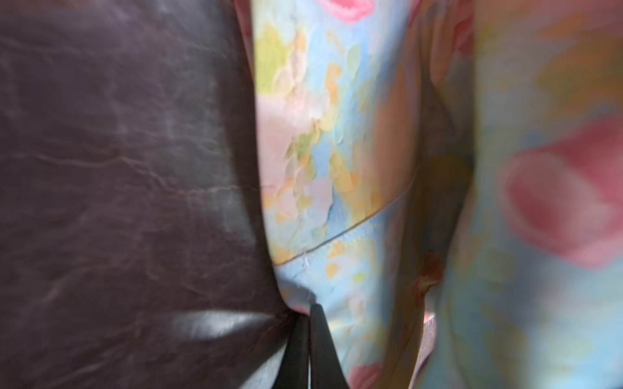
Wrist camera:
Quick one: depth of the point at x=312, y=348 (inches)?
2.8 inches
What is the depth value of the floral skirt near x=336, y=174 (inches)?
3.5 inches
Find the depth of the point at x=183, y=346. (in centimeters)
6.5 centimeters
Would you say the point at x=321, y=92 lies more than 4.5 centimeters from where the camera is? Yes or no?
yes
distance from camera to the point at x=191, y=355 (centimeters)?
6.7 centimeters
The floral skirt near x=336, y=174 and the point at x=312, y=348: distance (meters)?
0.057 meters
